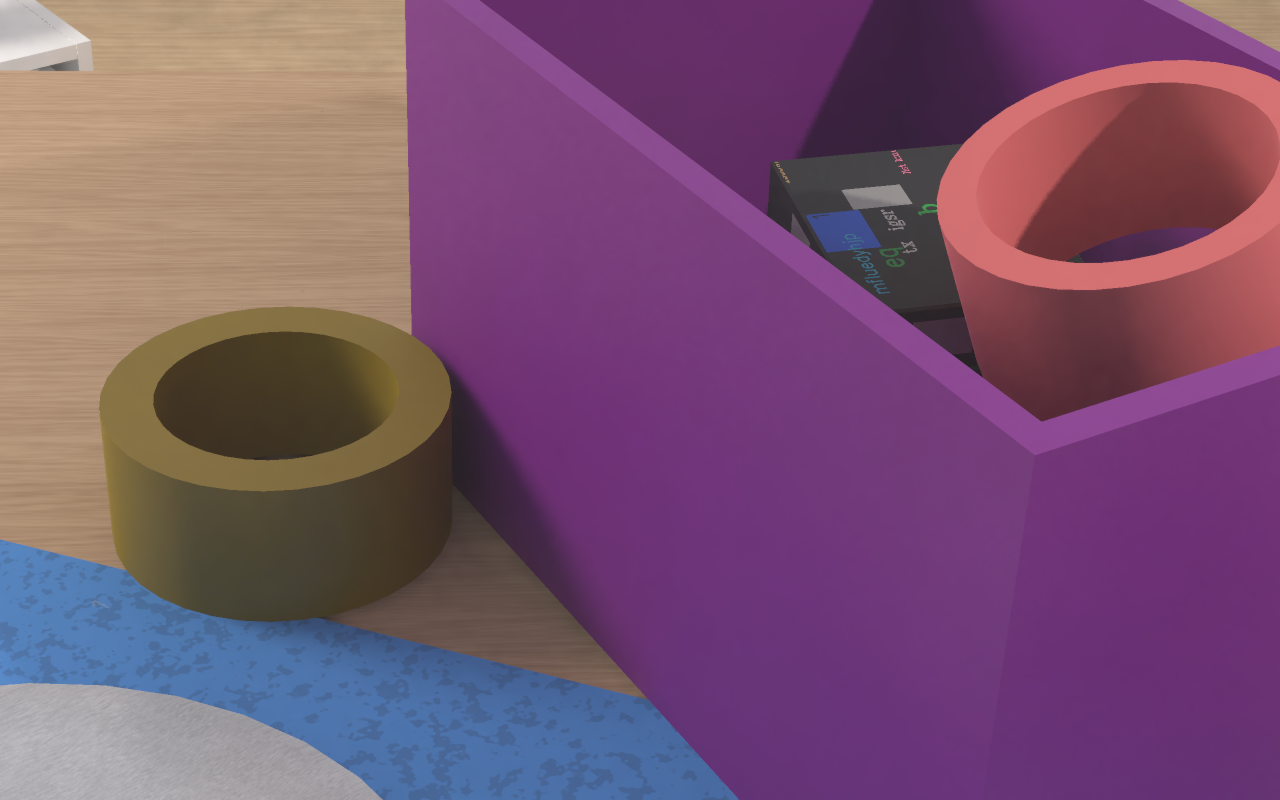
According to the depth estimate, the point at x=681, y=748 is six hundred forty-six millimetres from the camera.
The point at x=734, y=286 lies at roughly five hundred sixty-one millimetres from the camera.
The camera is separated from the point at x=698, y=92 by seven hundred fifty-six millimetres.
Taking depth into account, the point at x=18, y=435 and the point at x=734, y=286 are three hundred twenty millimetres apart.
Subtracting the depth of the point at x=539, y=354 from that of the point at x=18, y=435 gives one hundred three millimetres.
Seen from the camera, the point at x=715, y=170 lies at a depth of seven hundred seventy-six millimetres.
